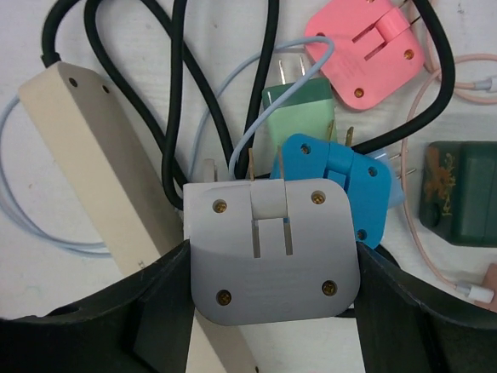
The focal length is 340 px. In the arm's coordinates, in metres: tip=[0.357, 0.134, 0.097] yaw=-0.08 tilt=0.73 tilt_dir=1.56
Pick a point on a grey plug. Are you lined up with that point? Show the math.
Grey plug: pixel (272, 238)
Going straight down, the gripper lands at: (276, 249)
Gap right in the picture ≈ -0.001 m
Gap up in the picture ≈ 0.009 m
Picture right, in the arm's axes = (cos(yaw), sin(yaw)) = (cos(-0.08), sin(-0.08)) = (0.997, -0.080)
Picture up, in the arm's axes = (-sin(yaw), cos(yaw)) = (0.080, 0.997)
Move = gap right × picture right + gap up × picture up = -0.001 × (0.997, -0.080) + 0.009 × (0.080, 0.997) = (0.000, 0.009) m
New position = tip + move = (0.357, 0.134) + (0.000, 0.009) = (0.357, 0.143) m
Length of the move = √(0.000² + 0.009²) = 0.009 m
Lined up (within 0.02 m)? 0.009 < 0.02, so yes
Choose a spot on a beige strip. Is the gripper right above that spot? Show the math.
Beige strip: pixel (94, 170)
Going straight down, the gripper lands at: (276, 249)
Gap right in the picture ≈ -0.103 m
Gap up in the picture ≈ 0.034 m
Picture right, in the arm's axes = (cos(yaw), sin(yaw)) = (cos(-0.08), sin(-0.08)) = (0.997, -0.080)
Picture up, in the arm's axes = (-sin(yaw), cos(yaw)) = (0.080, 0.997)
Move = gap right × picture right + gap up × picture up = -0.103 × (0.997, -0.080) + 0.034 × (0.080, 0.997) = (-0.100, 0.042) m
New position = tip + move = (0.357, 0.134) + (-0.100, 0.042) = (0.257, 0.176) m
Length of the move = √((-0.100)² + 0.042²) = 0.108 m
Lined up (within 0.02 m)? 0.108 ≥ 0.02, so no
